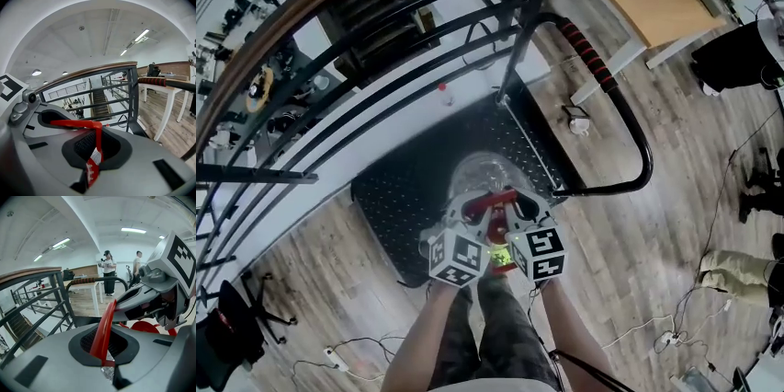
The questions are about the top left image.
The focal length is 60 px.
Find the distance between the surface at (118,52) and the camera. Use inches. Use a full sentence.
The depth of the surface at (118,52) is 190.7 inches.
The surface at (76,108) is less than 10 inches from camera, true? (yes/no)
no
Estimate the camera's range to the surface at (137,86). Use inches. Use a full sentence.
Looking through the camera, the surface at (137,86) is about 23.6 inches away.
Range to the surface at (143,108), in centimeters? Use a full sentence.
From where the picture was taken, the surface at (143,108) is about 132.0 centimeters away.
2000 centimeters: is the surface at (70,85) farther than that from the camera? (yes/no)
no
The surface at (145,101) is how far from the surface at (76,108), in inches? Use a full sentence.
The vector from the surface at (76,108) to the surface at (145,101) has a length of 79.0 inches.
